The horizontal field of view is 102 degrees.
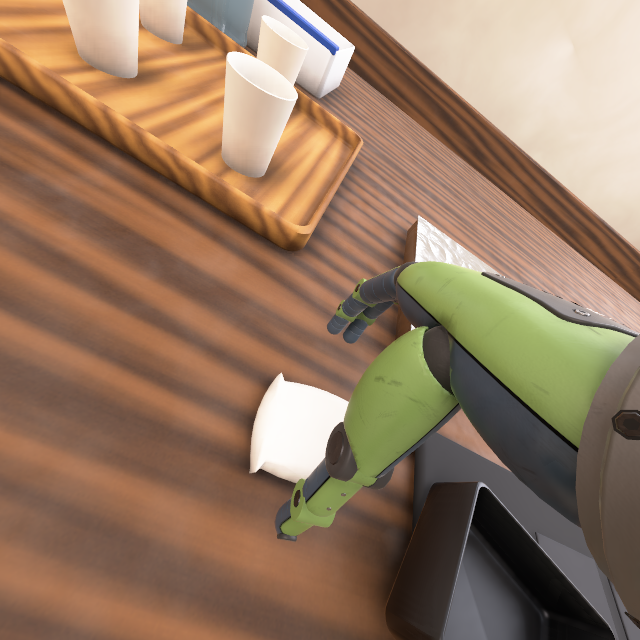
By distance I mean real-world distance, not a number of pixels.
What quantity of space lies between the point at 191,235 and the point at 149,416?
16.8cm

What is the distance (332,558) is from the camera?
0.561 ft

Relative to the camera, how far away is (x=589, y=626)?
180mm

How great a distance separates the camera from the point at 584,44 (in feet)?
4.341

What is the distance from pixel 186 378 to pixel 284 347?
0.082 meters

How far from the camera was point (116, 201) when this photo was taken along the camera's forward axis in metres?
0.231

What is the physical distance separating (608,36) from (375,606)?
95.21 inches

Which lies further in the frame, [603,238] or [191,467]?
[603,238]

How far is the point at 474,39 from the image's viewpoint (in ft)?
4.622

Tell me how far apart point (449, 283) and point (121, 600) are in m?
0.207

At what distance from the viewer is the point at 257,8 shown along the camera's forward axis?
0.520m

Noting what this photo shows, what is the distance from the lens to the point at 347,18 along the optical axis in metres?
1.183

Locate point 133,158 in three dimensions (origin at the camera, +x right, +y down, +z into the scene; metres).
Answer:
(-0.193, -0.167, 0.264)

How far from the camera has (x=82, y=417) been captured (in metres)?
0.150

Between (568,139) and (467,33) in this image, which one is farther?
(568,139)

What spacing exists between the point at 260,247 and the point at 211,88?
0.309m

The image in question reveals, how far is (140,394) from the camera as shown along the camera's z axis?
6.62 inches

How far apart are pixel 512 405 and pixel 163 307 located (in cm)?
22.4

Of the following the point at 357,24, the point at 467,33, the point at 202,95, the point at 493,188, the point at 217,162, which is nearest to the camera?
the point at 217,162

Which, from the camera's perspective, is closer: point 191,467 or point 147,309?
point 191,467

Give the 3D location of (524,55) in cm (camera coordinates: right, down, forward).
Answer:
(112.0, -144.8, 140.2)

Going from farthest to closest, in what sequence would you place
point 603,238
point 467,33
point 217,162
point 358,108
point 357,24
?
point 603,238 → point 467,33 → point 357,24 → point 358,108 → point 217,162

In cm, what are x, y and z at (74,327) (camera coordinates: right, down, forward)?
(-16.3, 0.5, 17.0)
